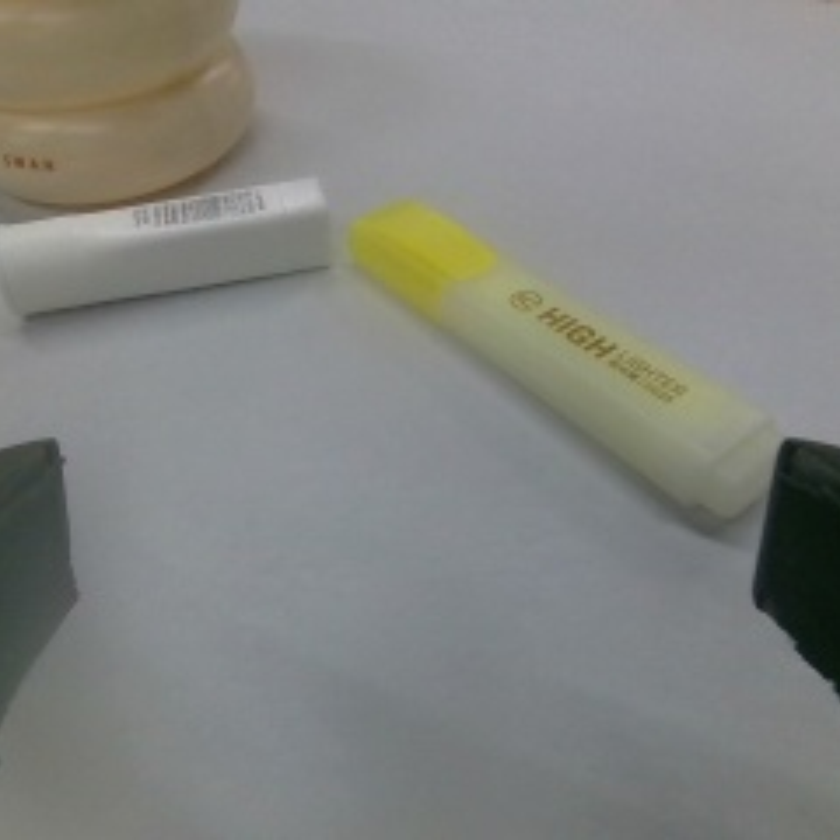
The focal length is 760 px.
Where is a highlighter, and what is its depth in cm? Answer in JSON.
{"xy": [691, 435], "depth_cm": 14.3}
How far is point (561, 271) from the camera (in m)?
0.20
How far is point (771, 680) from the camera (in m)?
0.12
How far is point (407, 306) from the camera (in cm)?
19.9
